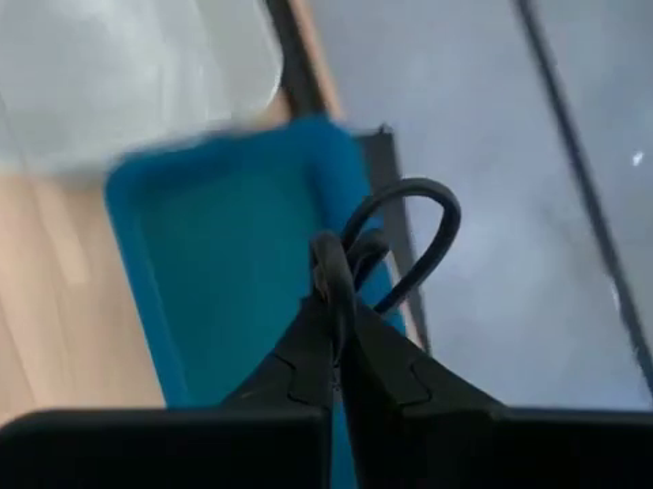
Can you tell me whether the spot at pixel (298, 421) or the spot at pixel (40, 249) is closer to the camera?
I'd say the spot at pixel (298, 421).
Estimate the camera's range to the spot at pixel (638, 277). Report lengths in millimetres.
It's 1585 millimetres away.
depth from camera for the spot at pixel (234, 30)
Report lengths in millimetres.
230 millimetres from the camera.
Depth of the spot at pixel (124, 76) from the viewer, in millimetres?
It's roughly 252 millimetres from the lens.
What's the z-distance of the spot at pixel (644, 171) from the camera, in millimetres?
Approximately 1637 millimetres.
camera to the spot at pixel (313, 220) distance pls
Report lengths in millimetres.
It's about 287 millimetres away.
